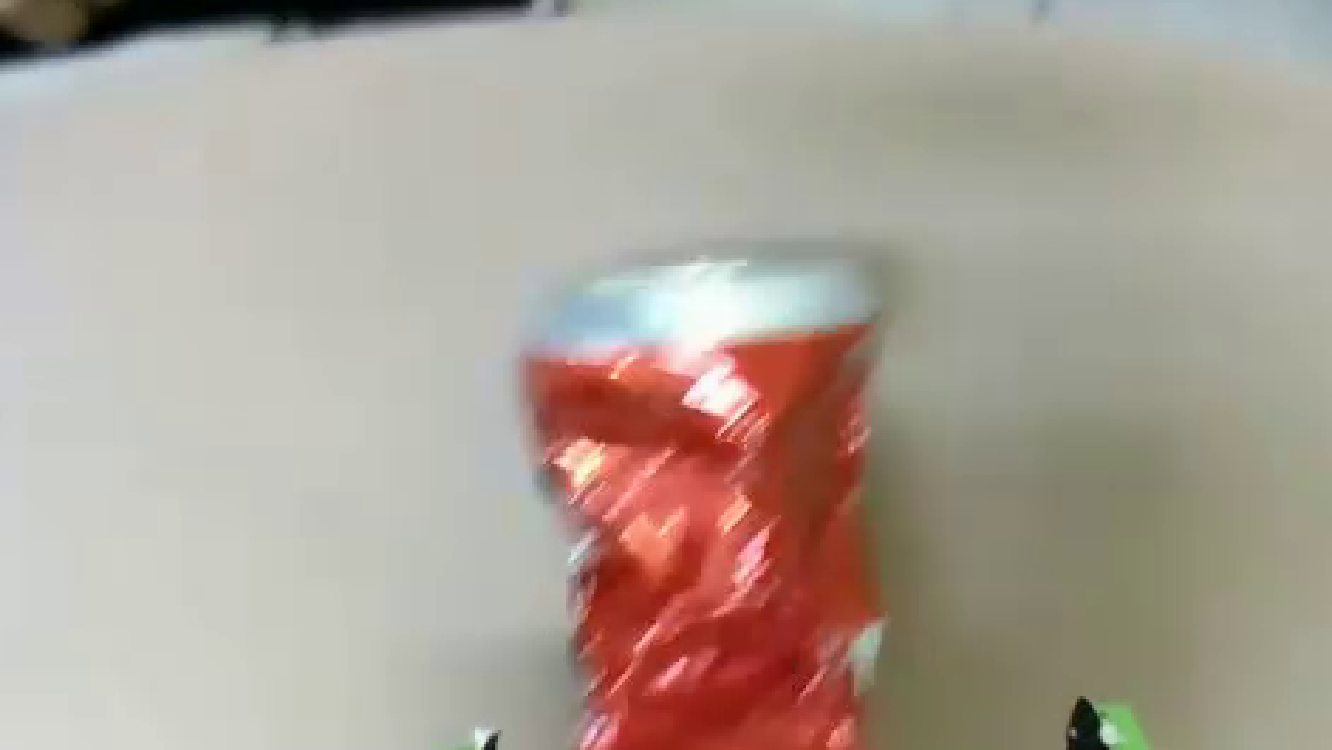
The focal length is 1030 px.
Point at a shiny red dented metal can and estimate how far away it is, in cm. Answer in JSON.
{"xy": [694, 380], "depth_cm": 12.7}
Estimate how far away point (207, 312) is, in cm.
18.3
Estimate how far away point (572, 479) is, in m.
0.137
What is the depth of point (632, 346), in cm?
12.8
